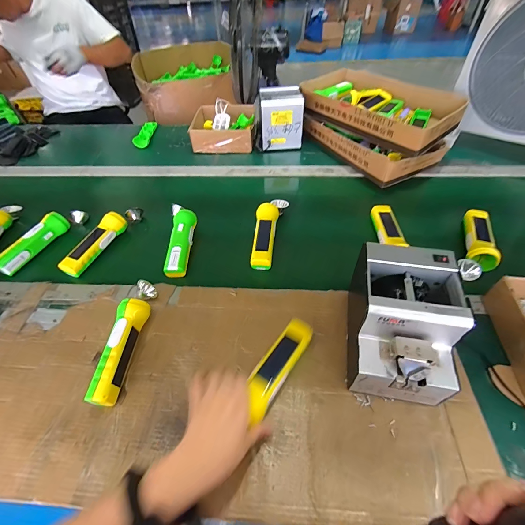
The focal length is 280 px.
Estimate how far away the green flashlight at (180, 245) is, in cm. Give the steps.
Endpoints: (184, 208), (175, 278)
Physical size ≈ 15.7 cm
Size in pixels = sqrt((184 - 175)^2 + (278 - 208)^2) = 71 px
Distance from the camera = focal length * physical size / size in pixels = 280 * 15.7 / 71 = 61.9 cm
